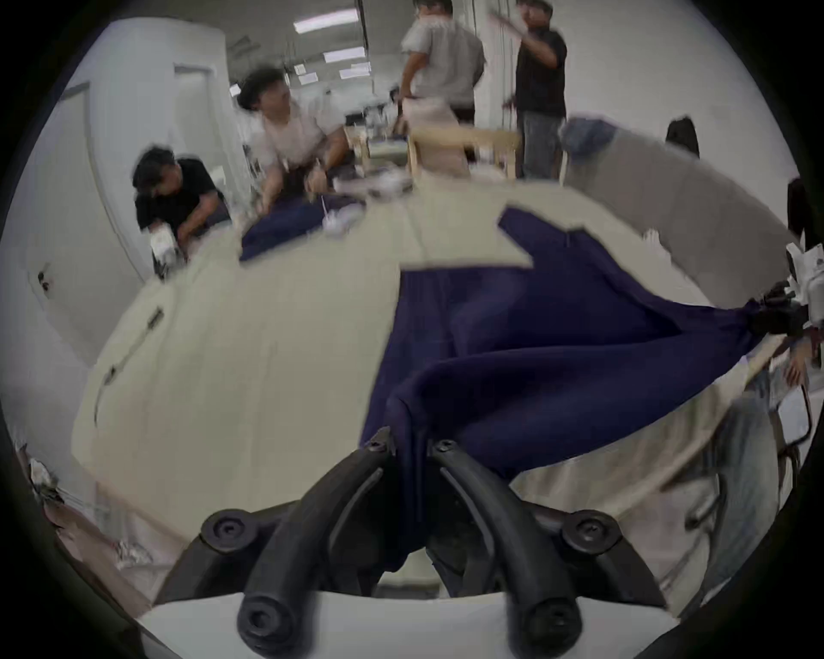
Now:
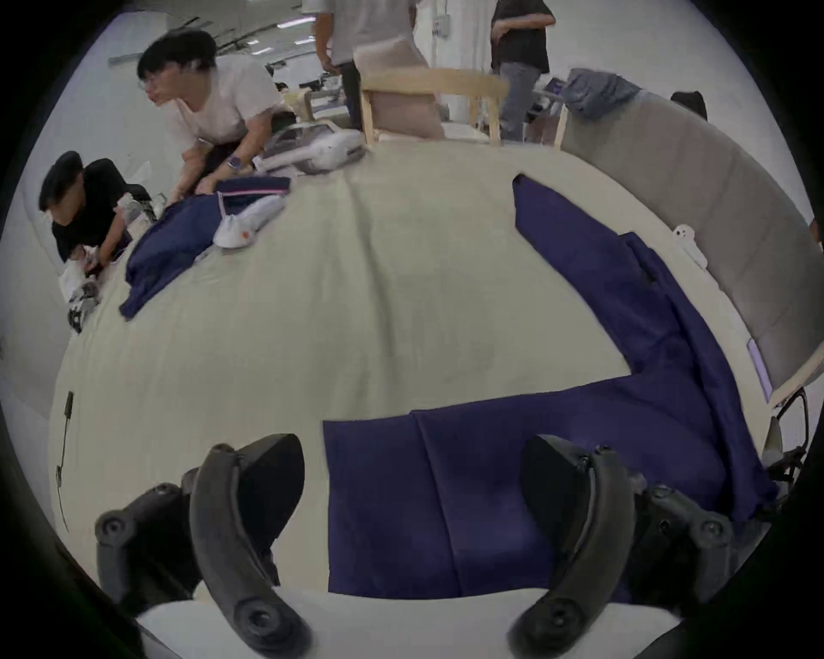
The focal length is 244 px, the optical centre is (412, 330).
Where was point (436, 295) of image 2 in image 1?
[455, 255]
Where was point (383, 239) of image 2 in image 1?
[428, 233]
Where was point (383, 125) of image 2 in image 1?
[424, 165]
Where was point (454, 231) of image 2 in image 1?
[468, 231]
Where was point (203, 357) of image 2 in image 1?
[324, 275]
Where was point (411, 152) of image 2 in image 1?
[445, 189]
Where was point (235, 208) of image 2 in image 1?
[332, 211]
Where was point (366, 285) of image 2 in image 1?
[420, 250]
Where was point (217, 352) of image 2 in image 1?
[335, 272]
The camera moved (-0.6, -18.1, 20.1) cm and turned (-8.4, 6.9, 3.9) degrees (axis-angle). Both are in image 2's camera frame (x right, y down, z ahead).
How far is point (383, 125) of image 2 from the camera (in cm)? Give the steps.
Match in image 1: (424, 165)
Lens distortion: too large to triangulate
Depth: about 64.7 cm
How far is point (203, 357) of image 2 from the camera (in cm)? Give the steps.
Match in image 1: (324, 275)
Lens distortion: too large to triangulate
Depth: about 19.4 cm
